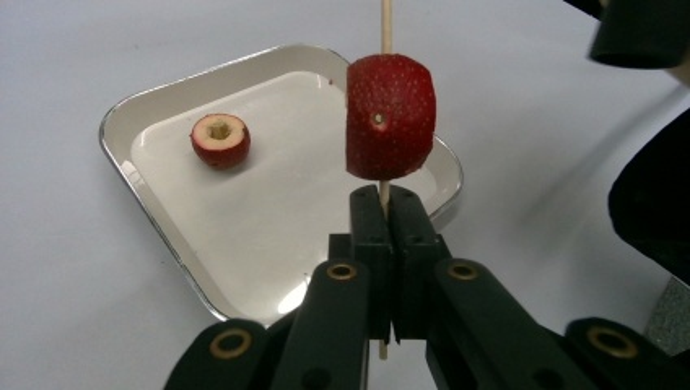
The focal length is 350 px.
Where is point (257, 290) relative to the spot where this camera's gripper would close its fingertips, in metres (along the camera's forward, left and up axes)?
(0.043, 0.048, -0.035)

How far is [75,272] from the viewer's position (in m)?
0.150

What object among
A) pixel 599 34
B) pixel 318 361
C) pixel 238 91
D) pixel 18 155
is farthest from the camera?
pixel 238 91

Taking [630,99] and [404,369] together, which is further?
[630,99]

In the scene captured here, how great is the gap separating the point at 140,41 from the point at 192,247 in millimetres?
168

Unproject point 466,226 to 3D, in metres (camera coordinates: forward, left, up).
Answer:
(0.197, -0.068, -0.018)

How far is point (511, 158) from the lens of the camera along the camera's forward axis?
235mm

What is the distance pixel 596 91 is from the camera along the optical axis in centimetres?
29.8

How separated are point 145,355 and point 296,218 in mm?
85

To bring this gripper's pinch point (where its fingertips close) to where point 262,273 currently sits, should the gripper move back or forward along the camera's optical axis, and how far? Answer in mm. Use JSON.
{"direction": "forward", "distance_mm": 48}

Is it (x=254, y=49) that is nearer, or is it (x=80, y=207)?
(x=80, y=207)

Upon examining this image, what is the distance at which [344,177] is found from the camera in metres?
0.200

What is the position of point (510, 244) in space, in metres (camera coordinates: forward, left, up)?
(0.195, -0.091, -0.027)

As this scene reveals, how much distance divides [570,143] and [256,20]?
0.255m

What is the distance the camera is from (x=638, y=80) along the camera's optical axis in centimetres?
31.8

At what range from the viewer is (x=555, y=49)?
0.328m

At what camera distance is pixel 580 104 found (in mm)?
283

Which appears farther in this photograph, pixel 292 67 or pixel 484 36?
pixel 484 36

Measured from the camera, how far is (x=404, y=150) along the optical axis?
0.272 ft

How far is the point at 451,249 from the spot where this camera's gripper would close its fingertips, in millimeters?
90

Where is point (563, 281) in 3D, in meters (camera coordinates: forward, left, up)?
(0.187, -0.117, -0.046)

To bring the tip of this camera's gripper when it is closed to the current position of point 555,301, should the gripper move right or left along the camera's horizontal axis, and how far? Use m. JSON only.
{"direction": "right", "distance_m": 0.098}

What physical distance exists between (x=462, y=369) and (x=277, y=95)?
20.3 centimetres

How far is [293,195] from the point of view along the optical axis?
0.615 ft

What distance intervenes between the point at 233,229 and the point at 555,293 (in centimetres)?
16.8

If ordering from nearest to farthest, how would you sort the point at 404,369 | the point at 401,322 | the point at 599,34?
the point at 401,322 < the point at 599,34 < the point at 404,369

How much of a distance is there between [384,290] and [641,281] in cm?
19.6
